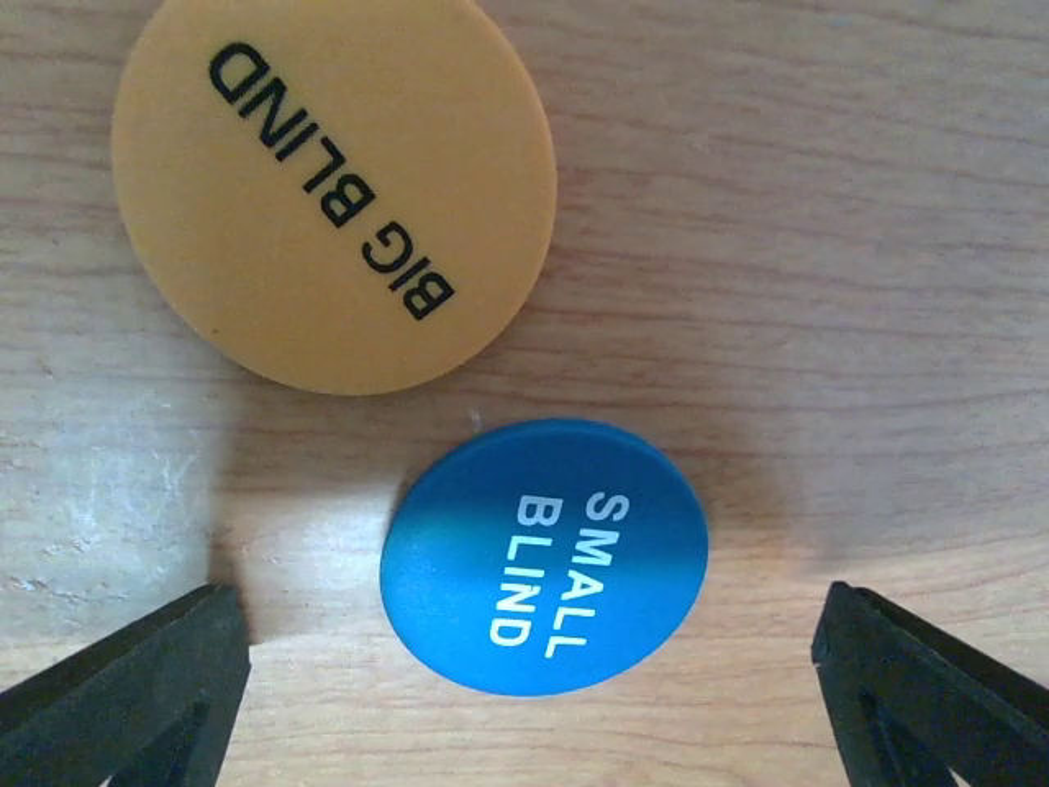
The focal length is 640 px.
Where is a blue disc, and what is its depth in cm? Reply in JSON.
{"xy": [544, 554], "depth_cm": 9.4}
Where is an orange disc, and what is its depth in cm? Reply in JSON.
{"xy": [335, 189], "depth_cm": 7.2}
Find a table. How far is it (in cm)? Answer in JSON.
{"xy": [853, 246], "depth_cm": 8.5}
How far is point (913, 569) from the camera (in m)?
0.109
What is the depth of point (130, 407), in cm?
8.2
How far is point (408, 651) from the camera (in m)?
0.103
